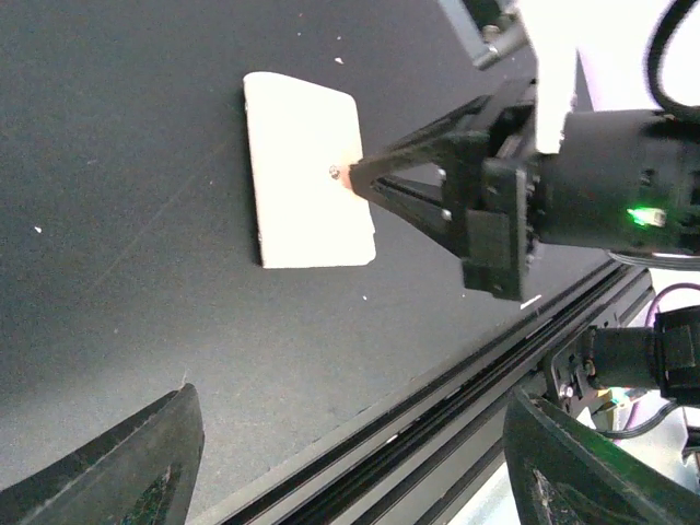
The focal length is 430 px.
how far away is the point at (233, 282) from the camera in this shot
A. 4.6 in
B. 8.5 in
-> B
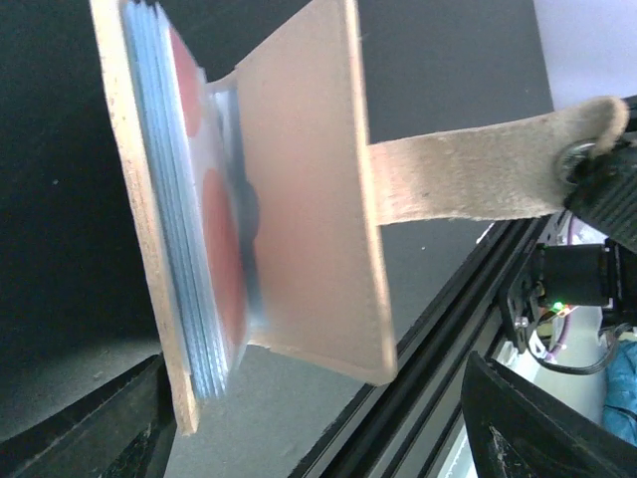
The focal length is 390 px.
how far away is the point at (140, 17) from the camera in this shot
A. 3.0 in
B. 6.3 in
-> A
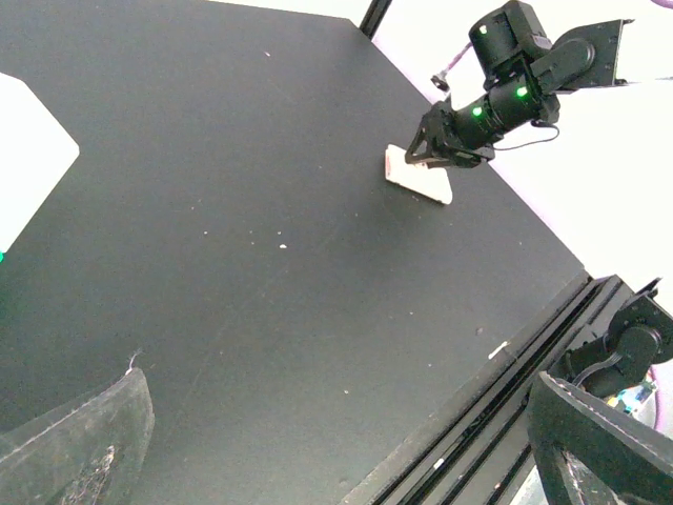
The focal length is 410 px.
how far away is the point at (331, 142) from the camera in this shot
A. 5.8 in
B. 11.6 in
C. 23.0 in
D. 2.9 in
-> C
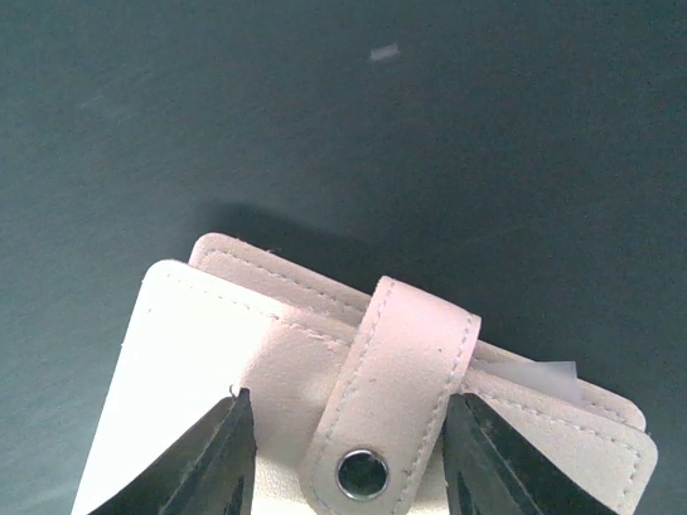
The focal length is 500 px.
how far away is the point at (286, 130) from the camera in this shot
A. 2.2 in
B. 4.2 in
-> B
